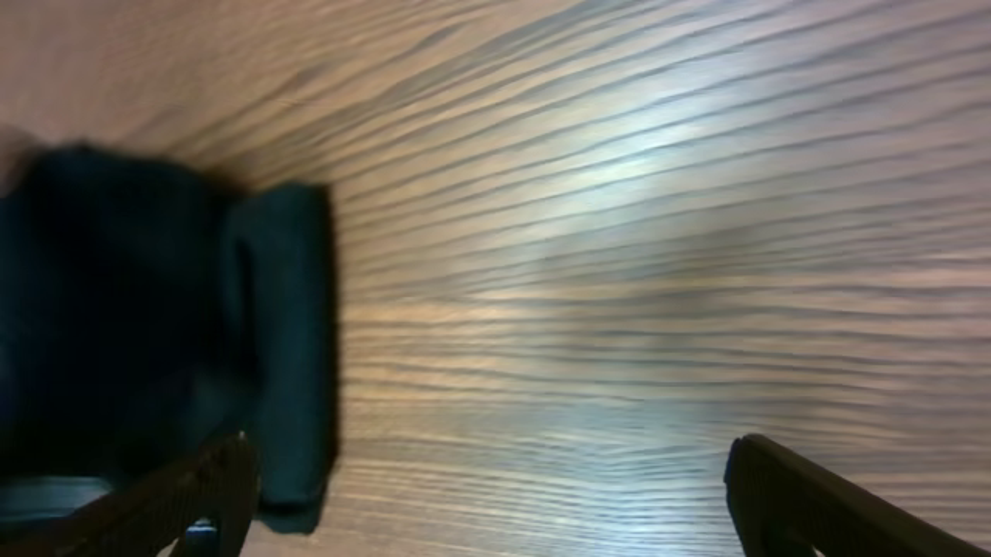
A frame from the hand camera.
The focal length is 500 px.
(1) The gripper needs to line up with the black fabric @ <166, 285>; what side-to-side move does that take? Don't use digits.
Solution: Left: seventeen centimetres
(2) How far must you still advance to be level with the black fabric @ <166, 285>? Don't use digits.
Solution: Sixteen centimetres
